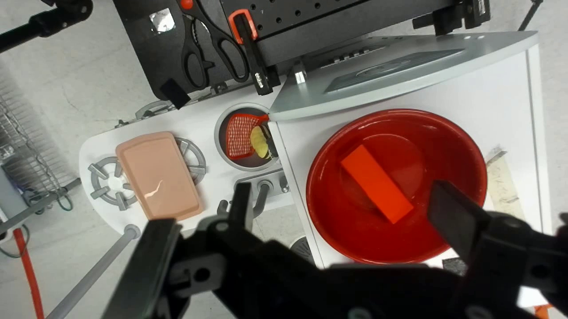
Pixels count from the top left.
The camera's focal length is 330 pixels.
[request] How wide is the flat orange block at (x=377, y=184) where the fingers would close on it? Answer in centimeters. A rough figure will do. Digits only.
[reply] 3
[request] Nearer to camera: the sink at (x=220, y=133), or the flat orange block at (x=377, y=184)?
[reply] flat orange block
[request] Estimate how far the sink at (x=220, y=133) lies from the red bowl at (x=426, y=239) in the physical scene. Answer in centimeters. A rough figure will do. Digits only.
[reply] 53
